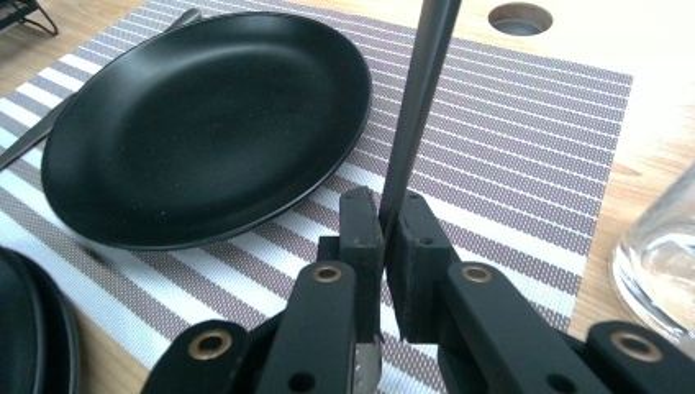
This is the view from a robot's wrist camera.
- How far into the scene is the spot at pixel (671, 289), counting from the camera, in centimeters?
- 15.6 centimeters
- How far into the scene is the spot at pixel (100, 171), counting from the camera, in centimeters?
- 22.6 centimeters
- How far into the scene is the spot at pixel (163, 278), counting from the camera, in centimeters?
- 19.4 centimeters
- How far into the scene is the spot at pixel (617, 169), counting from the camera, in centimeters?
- 20.2 centimeters
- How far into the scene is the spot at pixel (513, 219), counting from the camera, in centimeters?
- 19.1 centimeters
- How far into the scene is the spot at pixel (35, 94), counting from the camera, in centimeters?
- 30.6 centimeters
